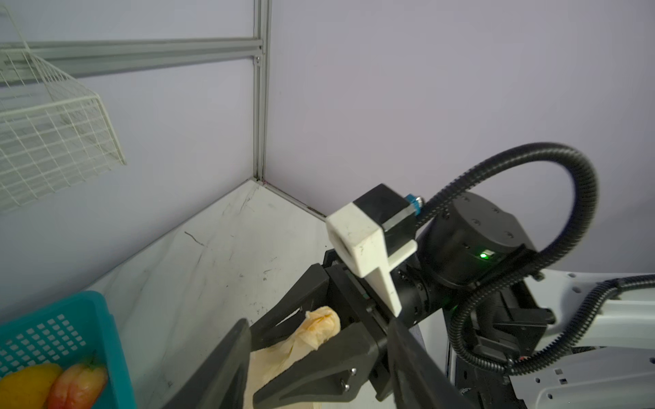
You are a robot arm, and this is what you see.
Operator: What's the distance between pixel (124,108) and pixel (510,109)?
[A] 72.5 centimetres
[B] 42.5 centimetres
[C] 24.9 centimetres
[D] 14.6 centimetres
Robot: A
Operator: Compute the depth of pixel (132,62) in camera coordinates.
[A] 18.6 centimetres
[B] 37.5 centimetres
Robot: B
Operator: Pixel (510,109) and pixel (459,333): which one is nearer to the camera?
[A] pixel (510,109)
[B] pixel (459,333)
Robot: B
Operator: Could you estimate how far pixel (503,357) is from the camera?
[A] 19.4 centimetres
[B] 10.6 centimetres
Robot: A
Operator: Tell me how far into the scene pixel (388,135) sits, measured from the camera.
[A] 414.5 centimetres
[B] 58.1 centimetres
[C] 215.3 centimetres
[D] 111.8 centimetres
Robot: B
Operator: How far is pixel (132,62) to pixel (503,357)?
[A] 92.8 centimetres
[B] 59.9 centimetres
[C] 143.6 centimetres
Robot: B
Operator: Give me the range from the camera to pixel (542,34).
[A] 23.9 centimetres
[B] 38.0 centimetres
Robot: B
